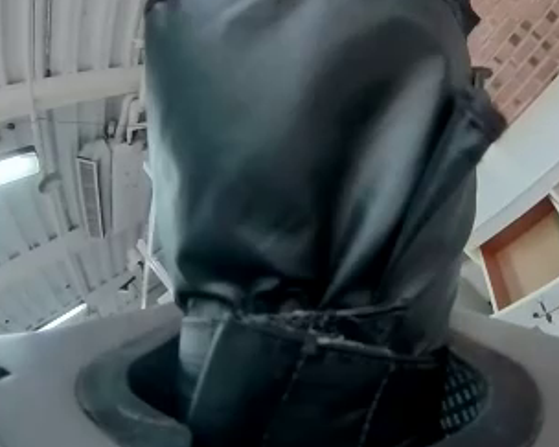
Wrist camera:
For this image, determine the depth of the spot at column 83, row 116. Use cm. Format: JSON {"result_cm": 194.2}
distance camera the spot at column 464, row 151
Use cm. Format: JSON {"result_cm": 5.8}
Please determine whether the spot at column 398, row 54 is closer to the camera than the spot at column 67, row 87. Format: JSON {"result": true}
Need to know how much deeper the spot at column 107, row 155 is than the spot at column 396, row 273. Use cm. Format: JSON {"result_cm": 205.9}
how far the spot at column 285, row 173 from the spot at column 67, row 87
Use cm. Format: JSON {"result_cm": 227.3}
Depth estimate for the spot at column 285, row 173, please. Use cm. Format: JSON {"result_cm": 6.4}
